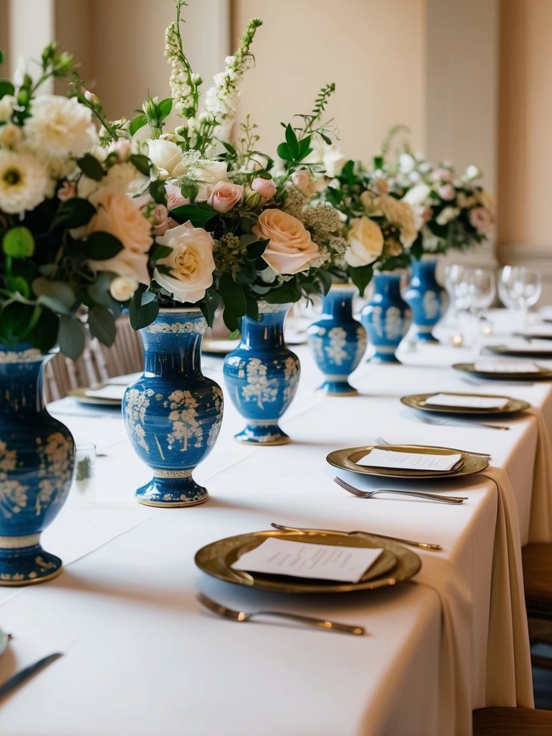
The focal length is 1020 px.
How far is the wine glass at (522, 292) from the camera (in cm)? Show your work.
Edges: (521, 266), (521, 327)
True size ~ 22.0 cm
Size in the image = 327 - 266 = 61 px
Depth = focal length * true size / size in the image = 1020 * 22.0 / 61 = 367.9 cm
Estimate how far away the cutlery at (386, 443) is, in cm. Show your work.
Edges: (375, 441), (490, 455)
True size ~ 22.8 cm
Size in the image = sqrt((490 - 375)**2 + (455 - 441)**2) = 116 px
Depth = focal length * true size / size in the image = 1020 * 22.8 / 116 = 200.5 cm
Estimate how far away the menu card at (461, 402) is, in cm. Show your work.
Edges: (425, 399), (508, 403)
True size ~ 19.9 cm
Size in the image = sqrt((508 - 425)**2 + (403 - 399)**2) = 83 px
Depth = focal length * true size / size in the image = 1020 * 19.9 / 83 = 244.6 cm
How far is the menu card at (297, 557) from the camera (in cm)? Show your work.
Edges: (241, 554), (371, 567)
True size ~ 16.4 cm
Size in the image = sqrt((371 - 241)**2 + (567 - 554)**2) = 131 px
Depth = focal length * true size / size in the image = 1020 * 16.4 / 131 = 127.7 cm
